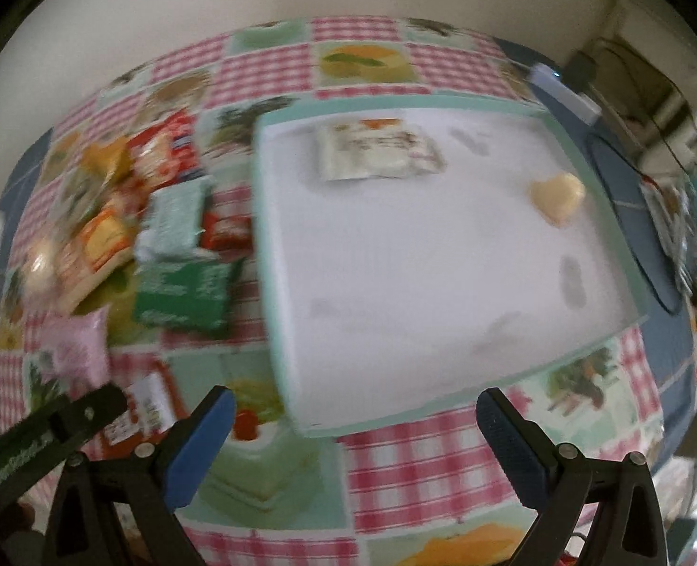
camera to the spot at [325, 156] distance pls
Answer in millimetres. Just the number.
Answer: 196
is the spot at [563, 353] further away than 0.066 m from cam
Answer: Yes
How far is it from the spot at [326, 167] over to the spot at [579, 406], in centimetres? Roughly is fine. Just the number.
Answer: 25
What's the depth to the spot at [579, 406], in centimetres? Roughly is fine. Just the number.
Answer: 15
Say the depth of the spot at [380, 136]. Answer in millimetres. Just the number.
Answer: 197
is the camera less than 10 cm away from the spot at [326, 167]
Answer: No
